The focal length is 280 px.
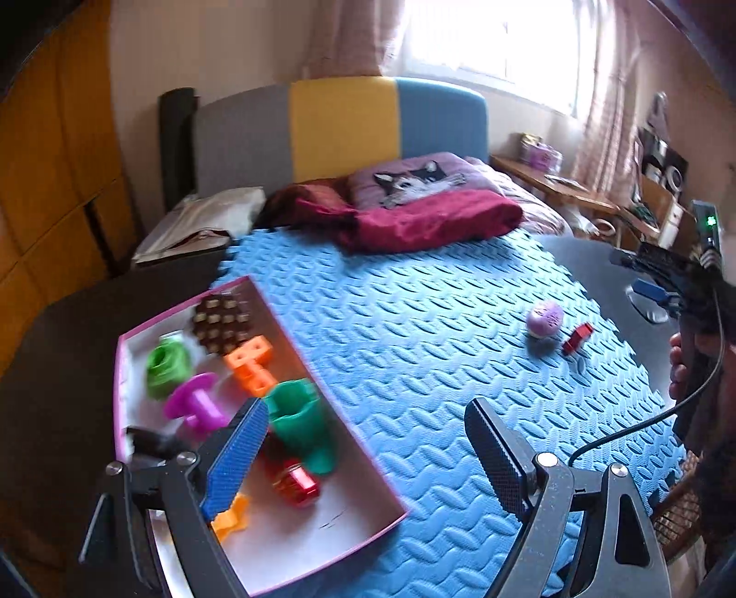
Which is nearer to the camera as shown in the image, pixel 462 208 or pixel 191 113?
pixel 462 208

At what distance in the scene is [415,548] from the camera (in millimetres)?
146

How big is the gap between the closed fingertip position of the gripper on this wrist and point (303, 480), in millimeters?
86

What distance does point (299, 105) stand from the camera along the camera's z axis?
2.430 ft

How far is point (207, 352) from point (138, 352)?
11.9 cm

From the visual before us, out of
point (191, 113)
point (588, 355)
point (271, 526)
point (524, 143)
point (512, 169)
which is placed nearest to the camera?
point (271, 526)

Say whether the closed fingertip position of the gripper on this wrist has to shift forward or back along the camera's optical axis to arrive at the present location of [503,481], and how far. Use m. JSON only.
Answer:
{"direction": "back", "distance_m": 0.059}

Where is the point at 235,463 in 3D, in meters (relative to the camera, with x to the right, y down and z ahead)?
(-0.043, 0.047, 0.077)

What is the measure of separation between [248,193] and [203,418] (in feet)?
2.280

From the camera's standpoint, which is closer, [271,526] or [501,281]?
[271,526]

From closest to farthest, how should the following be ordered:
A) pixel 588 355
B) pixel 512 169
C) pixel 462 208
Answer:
1. pixel 588 355
2. pixel 462 208
3. pixel 512 169

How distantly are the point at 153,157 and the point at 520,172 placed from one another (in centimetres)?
166.9

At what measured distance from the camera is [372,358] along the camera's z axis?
0.269 m

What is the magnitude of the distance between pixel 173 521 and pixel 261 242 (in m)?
0.456

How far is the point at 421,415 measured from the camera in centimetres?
22.5

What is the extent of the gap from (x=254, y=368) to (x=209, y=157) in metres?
0.959

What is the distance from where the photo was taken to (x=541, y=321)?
0.268 meters

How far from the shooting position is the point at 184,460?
66 mm

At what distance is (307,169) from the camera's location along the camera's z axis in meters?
0.864

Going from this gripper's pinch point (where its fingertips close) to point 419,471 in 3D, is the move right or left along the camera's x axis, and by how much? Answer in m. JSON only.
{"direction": "right", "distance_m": 0.041}

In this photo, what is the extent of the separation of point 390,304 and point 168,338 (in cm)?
25.0

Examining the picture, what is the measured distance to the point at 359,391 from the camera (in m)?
0.242

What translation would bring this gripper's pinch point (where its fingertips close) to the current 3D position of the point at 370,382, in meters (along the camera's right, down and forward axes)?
(0.005, 0.020, 0.119)

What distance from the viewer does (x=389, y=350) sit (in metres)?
0.276

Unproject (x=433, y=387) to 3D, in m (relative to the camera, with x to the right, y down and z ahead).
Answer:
(0.061, 0.059, 0.245)

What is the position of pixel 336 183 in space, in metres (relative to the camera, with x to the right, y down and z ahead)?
(-0.097, -0.462, 0.867)

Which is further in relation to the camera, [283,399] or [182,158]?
[182,158]
